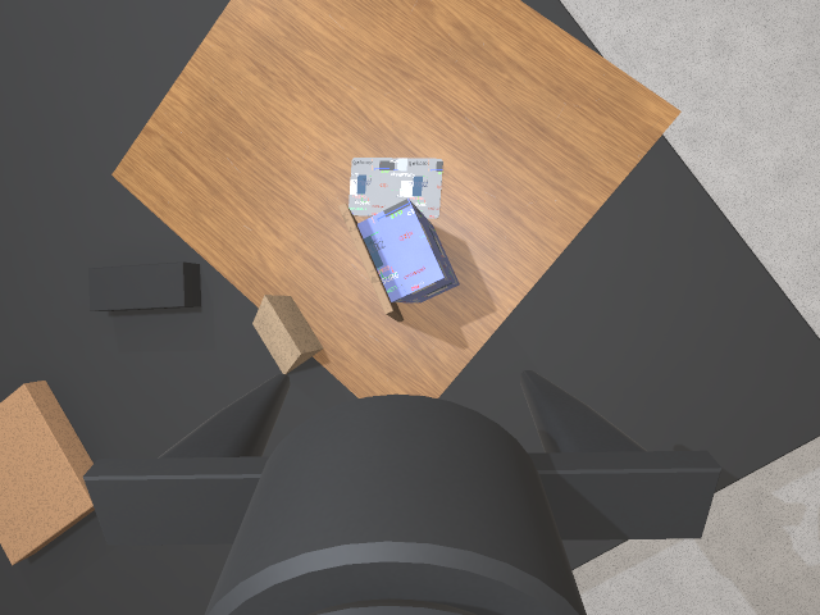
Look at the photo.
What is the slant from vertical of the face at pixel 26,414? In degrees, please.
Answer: ~90 deg
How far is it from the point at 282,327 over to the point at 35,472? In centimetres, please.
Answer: ~32.3 centimeters
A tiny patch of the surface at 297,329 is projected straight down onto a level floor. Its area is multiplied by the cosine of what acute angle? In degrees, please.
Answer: ~90 deg
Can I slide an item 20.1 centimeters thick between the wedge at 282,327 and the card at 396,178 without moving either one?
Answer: nope
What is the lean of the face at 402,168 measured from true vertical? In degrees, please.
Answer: ~90 deg
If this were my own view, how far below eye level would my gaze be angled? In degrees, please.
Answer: ~79 deg
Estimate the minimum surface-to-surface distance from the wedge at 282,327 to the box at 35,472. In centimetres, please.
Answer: ~23.4 centimeters
